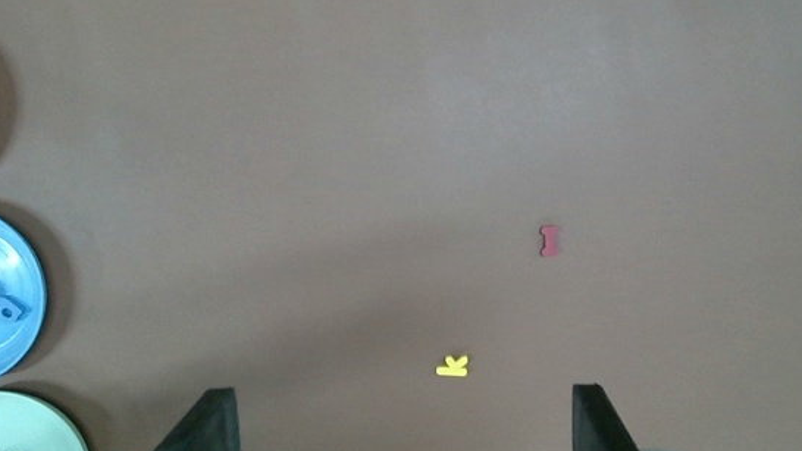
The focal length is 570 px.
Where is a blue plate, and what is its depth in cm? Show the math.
Pixel: (8, 281)
Edge pixels: (8, 225), (8, 369)
Span in the image = 369 − 225 = 144 px
Actual span ≈ 15.7 cm
Depth = focal length × actual span ÷ span in the image = 570 × 15.7 ÷ 144 = 62.1 cm
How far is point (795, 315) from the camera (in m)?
0.618
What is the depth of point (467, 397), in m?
0.627
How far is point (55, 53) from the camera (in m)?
0.609
